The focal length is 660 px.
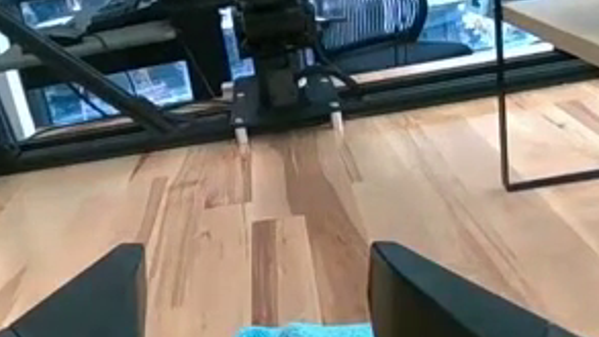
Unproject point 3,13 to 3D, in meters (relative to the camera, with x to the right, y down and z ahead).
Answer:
(-0.334, -0.176, 0.704)

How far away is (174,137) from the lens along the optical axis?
77.2 cm

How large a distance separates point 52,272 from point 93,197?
151mm

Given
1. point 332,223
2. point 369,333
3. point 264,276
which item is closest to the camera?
point 369,333

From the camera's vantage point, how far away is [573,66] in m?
0.79

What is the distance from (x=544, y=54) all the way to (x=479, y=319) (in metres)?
0.81

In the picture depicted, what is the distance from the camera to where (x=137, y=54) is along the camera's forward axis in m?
1.19

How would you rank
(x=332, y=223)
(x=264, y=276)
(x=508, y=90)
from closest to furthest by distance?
(x=264, y=276), (x=332, y=223), (x=508, y=90)

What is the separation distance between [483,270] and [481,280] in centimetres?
1.4

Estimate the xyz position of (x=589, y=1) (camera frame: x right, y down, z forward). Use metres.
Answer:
(0.192, -0.113, 0.474)

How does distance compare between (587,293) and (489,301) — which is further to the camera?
(587,293)

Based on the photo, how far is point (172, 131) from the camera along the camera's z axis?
771mm

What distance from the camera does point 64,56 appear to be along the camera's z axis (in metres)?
0.74

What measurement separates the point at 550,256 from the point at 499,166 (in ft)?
0.50

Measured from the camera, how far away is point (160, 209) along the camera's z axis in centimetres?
61.3

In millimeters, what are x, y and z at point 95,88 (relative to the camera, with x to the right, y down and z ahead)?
(-237, -92, 742)

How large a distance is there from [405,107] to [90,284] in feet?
2.36

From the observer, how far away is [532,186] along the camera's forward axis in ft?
1.82

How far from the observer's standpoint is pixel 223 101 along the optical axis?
2.811ft

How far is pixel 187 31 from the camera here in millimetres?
1192

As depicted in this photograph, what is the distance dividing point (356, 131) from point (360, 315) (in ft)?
1.11

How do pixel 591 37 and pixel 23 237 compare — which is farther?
pixel 23 237

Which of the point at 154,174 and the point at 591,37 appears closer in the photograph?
the point at 591,37
